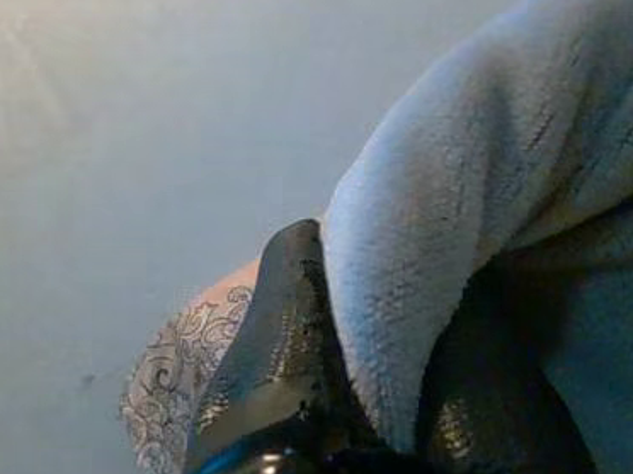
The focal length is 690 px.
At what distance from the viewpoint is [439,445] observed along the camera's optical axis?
0.200 ft

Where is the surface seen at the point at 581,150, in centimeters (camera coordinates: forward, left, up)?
(7.5, -2.9, 0.9)

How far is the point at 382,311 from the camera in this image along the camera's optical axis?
0.06 meters

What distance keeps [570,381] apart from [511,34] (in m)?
0.04

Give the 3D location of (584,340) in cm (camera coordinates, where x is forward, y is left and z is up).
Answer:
(8.8, -3.3, -1.3)

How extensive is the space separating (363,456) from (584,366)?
0.133 ft

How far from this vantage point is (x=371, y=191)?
0.225 ft

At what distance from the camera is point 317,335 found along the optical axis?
0.06 metres

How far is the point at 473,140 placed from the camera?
0.07 metres

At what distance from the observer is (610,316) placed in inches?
3.43

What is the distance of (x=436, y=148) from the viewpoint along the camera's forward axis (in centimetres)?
6.9

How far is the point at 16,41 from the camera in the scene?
757mm

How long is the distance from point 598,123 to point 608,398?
35 mm

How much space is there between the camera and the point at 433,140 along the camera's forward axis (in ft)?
0.23

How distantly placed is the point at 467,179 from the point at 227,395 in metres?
0.03

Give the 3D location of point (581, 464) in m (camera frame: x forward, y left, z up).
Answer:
(0.061, -0.023, -0.019)
